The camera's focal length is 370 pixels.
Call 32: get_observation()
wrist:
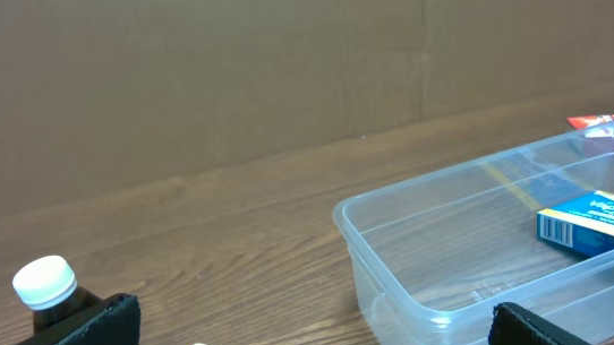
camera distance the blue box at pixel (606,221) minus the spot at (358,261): 0.077m
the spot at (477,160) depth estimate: 0.309m
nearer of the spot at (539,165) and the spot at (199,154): The spot at (539,165)
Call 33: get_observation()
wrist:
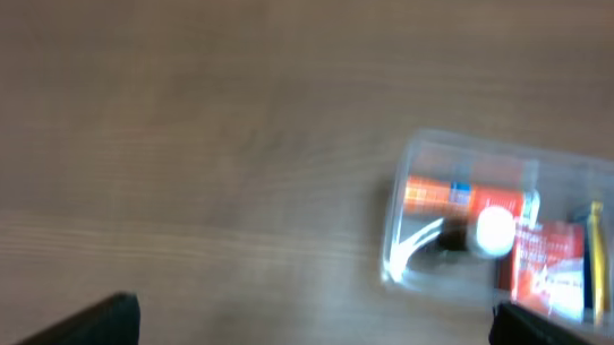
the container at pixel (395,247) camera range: 0.383m
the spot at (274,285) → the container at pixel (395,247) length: 0.132m
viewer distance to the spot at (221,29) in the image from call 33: 0.488m
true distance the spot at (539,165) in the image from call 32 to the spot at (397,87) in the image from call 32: 0.331m
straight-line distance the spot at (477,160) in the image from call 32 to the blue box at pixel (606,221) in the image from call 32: 0.126m
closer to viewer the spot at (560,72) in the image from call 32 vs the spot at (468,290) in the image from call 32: The spot at (468,290) in the image from call 32
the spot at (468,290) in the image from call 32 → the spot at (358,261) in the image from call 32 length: 0.140m
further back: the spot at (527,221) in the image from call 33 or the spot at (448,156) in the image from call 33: The spot at (448,156) in the image from call 33
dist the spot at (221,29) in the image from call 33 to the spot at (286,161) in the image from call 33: 0.206m
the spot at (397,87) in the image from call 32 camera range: 0.629m
